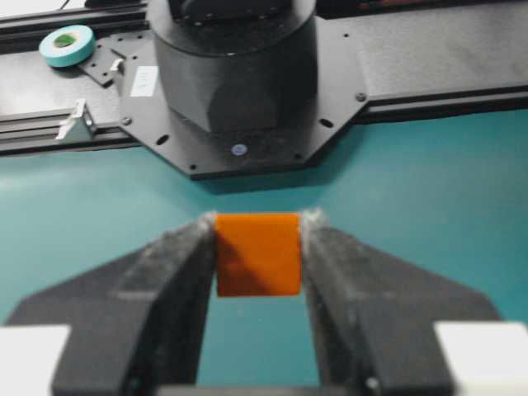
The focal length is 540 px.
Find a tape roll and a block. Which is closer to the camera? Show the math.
Tape roll: at (67, 43), depth ≈ 54.5 cm
Block: at (257, 253), depth ≈ 15.6 cm
Depths: 15.6 < 54.5
Closer: block
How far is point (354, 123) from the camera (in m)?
0.456
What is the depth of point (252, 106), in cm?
40.9
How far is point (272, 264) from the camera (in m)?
0.156
